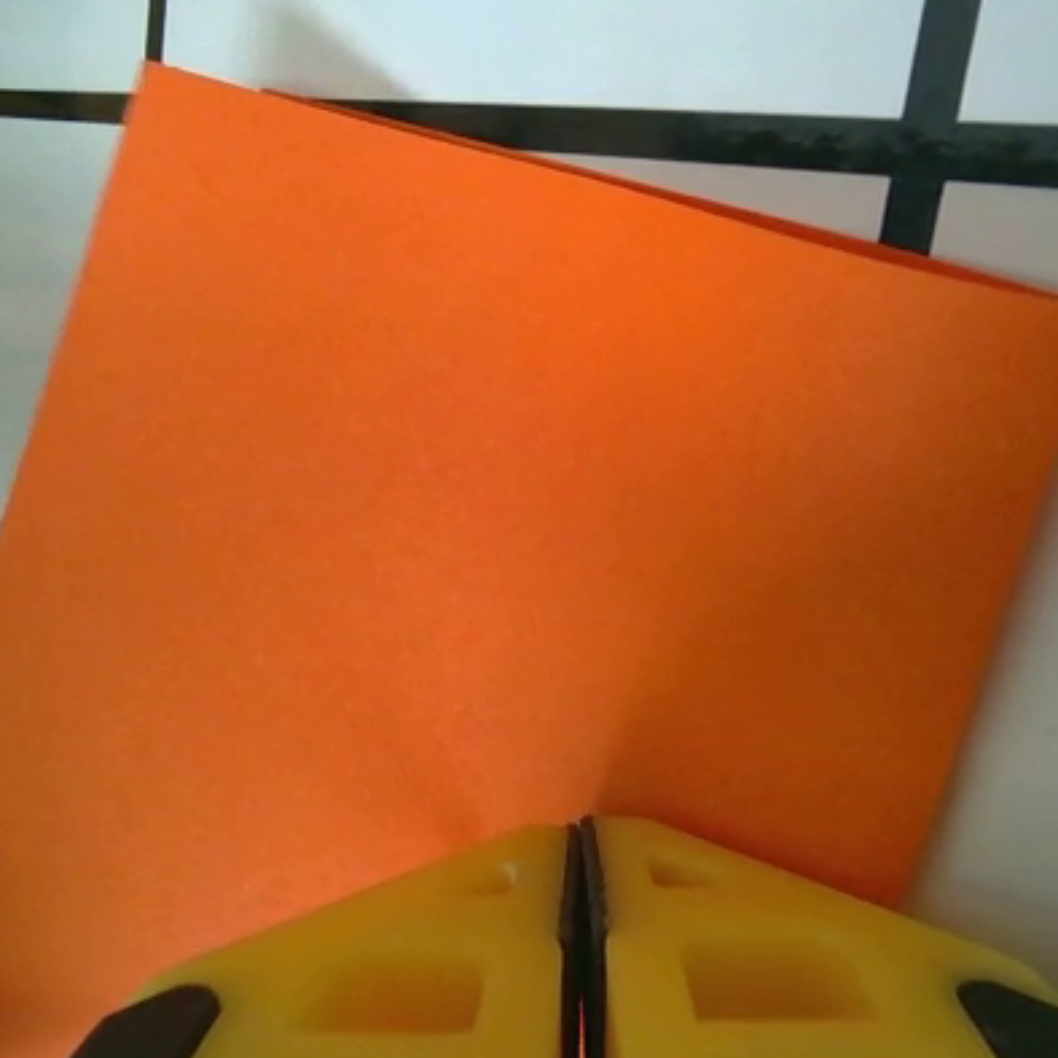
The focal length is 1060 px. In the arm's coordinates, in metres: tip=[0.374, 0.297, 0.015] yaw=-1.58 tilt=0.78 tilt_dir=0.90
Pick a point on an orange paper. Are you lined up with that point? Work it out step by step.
Orange paper: at (476, 490)
Where the gripper would land if lowered vertically: (607, 867)
Gap right in the image ≈ -0.004 m
Gap up in the image ≈ 0.034 m
Image right, in the arm's axes = (cos(yaw), sin(yaw)) = (cos(-1.58), sin(-1.58)) = (-0.009, -1.000)
Image up, in the arm's axes = (-sin(yaw), cos(yaw)) = (1.000, -0.009)
Move = gap right * image right + gap up * image up = -0.004 * (-0.009, -1.000) + 0.034 * (1.000, -0.009) = (0.034, 0.004) m
Target = tip + move = (0.374, 0.297) + (0.034, 0.004) = (0.408, 0.301) m
Length of the move = sqrt(0.034^2 + 0.004^2) = 0.034 m
Lined up (within 0.02 m)? 0.034 >= 0.02, so no
